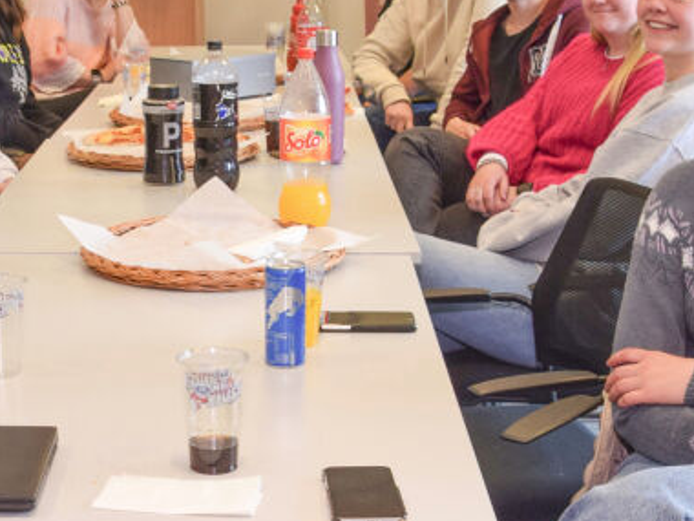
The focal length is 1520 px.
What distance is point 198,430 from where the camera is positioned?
1.62 meters

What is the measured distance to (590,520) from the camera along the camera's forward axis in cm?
177

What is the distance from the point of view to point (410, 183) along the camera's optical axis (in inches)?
161

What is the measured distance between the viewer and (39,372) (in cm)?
194

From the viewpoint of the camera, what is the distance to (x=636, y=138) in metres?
2.90

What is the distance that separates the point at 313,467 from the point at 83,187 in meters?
1.73

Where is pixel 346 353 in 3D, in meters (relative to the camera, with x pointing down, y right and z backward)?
(0.12, 0.00, -2.06)

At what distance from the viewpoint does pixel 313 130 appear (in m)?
3.06

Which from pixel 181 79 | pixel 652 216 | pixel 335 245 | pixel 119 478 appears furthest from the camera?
pixel 181 79

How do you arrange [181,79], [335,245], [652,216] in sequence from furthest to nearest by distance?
1. [181,79]
2. [335,245]
3. [652,216]

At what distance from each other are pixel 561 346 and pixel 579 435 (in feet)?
0.58

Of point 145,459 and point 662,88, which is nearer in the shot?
point 145,459

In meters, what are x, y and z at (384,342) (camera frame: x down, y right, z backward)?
(0.11, 0.05, -2.11)

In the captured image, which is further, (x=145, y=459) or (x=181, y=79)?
(x=181, y=79)

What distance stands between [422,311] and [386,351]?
20 centimetres

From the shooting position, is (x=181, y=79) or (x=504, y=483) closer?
(x=504, y=483)

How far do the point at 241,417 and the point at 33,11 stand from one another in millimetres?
4535

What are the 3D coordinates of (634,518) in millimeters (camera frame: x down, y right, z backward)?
(284, 314, -1729)

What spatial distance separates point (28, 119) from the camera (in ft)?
17.5

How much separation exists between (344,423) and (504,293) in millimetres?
906

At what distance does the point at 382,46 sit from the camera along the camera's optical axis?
5630 millimetres

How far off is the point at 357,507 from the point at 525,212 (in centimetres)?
172

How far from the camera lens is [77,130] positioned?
13.4ft
